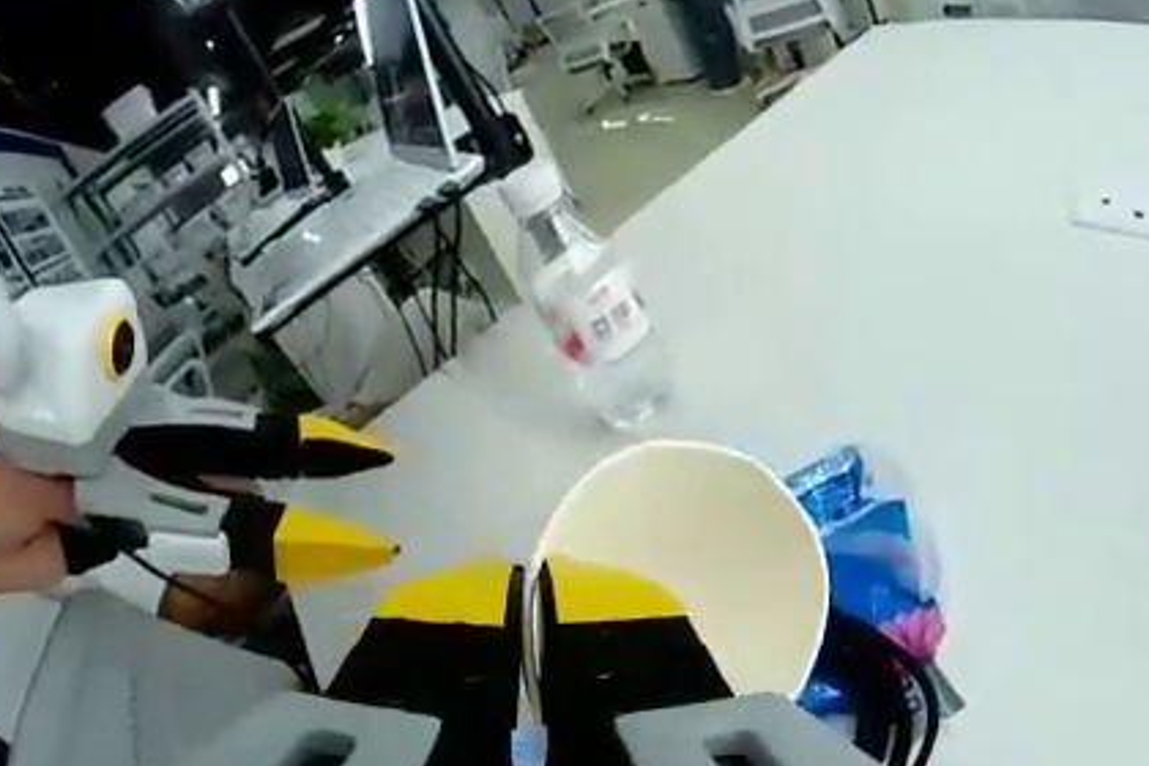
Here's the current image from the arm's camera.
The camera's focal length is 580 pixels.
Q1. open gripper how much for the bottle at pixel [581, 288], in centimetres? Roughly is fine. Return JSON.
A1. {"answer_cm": 5}

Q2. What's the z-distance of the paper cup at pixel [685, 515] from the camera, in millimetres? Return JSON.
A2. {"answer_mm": 116}

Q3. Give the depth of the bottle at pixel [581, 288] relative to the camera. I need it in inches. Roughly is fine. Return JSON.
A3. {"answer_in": 12}

